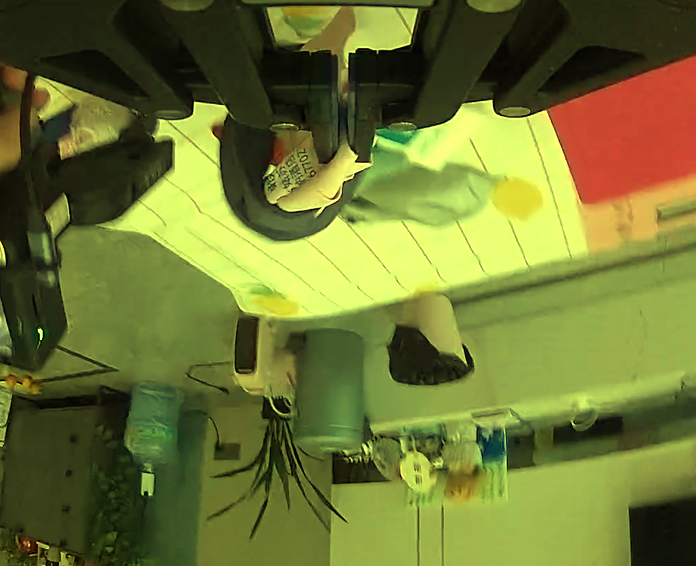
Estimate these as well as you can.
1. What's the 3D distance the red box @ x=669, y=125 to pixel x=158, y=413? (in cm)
252.2
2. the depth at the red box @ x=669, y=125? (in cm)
21.4
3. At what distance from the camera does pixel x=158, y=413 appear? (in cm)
237.8
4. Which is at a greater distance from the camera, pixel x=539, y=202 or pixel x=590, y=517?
pixel x=590, y=517
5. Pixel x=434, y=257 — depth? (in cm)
54.7
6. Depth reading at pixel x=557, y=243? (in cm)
51.0
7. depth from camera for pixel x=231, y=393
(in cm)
246.4
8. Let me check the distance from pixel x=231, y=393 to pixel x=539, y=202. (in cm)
222.3
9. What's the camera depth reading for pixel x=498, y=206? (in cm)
46.6
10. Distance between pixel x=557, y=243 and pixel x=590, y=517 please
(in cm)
143.2
